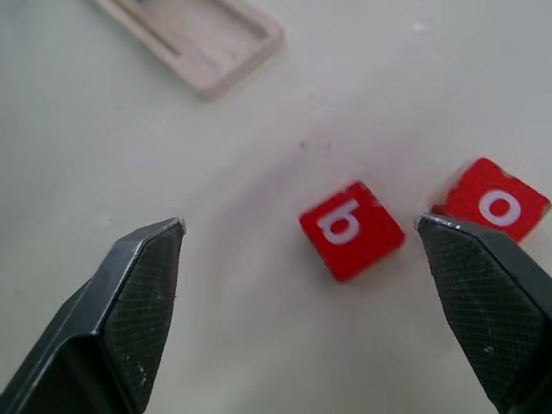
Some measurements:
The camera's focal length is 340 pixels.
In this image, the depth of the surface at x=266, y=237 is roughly 14.7 cm.
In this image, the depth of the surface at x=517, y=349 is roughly 6.2 cm.
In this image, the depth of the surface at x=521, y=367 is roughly 6.1 cm.
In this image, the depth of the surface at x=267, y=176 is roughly 16.1 cm.
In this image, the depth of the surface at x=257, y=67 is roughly 19.1 cm.
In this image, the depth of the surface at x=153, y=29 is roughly 21.7 cm.
